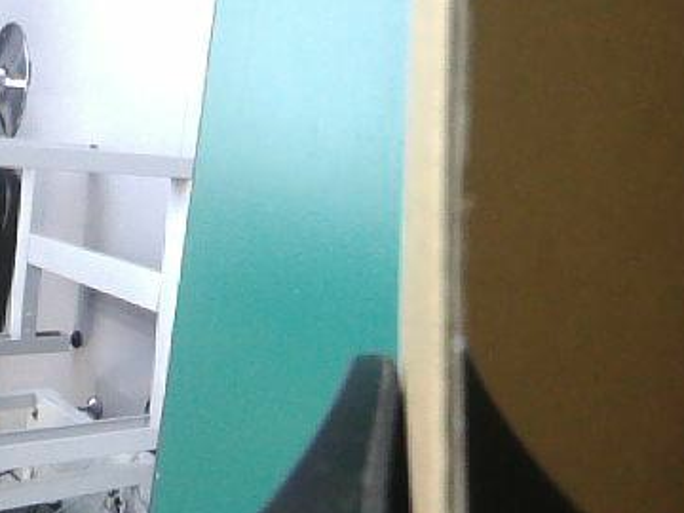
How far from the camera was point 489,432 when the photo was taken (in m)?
0.096

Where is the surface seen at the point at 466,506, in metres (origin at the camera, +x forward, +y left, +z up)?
(0.083, -0.011, -0.022)

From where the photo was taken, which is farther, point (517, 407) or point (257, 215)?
point (257, 215)

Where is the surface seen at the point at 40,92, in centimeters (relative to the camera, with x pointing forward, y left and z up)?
(312.8, 98.4, 54.3)

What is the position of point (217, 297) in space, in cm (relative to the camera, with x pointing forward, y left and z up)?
(60.2, 7.8, -2.5)

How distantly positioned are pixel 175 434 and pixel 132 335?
1957mm

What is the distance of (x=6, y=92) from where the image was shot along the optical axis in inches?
133.43

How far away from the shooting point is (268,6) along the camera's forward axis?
562mm

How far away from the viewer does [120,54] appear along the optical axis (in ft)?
8.620

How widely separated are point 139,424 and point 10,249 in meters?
1.144

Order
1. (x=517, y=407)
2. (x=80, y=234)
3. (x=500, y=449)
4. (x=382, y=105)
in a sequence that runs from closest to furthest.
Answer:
1. (x=500, y=449)
2. (x=517, y=407)
3. (x=382, y=105)
4. (x=80, y=234)

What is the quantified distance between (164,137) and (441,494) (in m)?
2.384

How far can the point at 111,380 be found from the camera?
2.651 metres

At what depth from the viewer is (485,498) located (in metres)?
0.084

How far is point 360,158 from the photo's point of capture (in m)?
0.486

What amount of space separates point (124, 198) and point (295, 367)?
6.864ft

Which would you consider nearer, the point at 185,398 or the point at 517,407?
the point at 517,407

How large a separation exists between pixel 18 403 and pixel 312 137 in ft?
8.194

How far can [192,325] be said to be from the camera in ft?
2.054

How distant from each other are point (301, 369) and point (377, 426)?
0.431 meters

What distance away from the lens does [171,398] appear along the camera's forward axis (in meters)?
0.648

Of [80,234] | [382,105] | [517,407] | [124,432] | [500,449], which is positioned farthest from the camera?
[80,234]

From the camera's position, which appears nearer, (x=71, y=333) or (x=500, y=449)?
(x=500, y=449)
